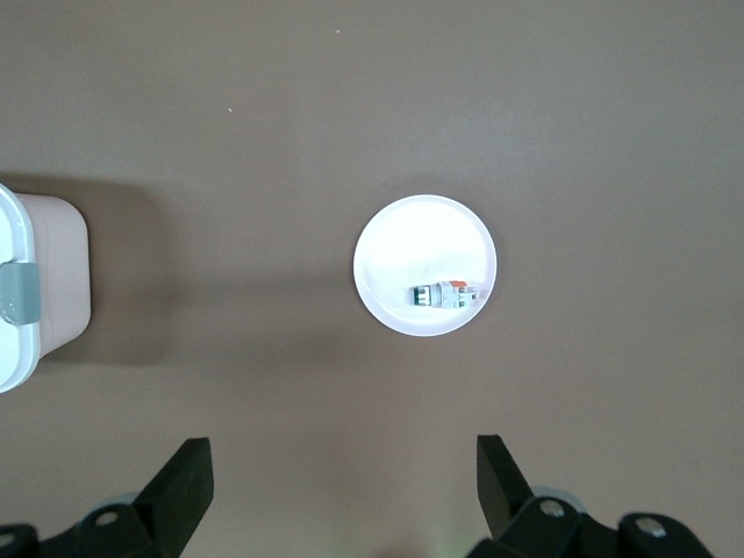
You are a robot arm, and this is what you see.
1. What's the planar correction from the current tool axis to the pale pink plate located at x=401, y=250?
right: 5 centimetres, up: 5 centimetres
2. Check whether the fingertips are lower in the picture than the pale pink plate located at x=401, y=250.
yes
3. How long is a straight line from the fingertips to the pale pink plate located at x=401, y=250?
approximately 44 centimetres
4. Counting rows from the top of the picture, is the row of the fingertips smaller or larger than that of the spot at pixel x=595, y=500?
smaller
